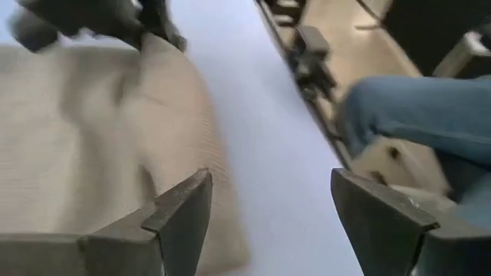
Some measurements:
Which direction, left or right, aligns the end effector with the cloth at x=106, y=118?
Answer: left
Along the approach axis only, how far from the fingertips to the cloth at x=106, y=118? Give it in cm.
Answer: 11.6 cm
